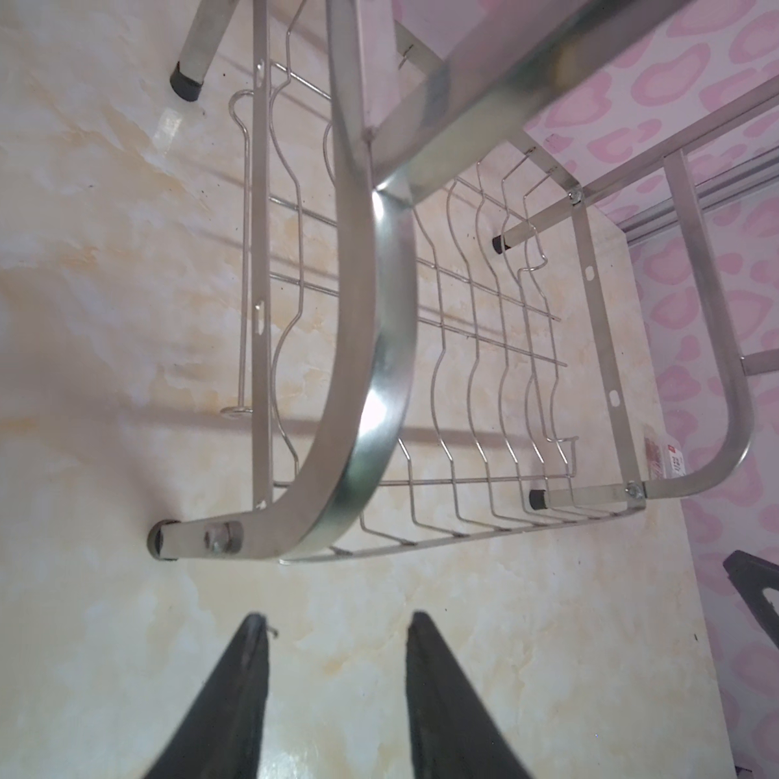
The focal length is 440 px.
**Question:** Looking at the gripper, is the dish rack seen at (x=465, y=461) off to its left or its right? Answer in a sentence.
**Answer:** The dish rack seen at (x=465, y=461) lies to the gripper's right.

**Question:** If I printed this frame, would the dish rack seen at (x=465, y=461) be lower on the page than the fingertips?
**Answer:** No.

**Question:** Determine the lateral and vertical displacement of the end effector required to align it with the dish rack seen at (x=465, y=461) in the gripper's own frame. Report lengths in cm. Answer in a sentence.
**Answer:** The alignment correction needed for the dish rack seen at (x=465, y=461) in the end effector's frame is 10 cm to the right and 11 cm down.

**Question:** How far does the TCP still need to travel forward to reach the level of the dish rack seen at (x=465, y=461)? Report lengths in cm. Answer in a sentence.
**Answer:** The approach depth from the fingertips to the dish rack seen at (x=465, y=461) is about 21 cm.

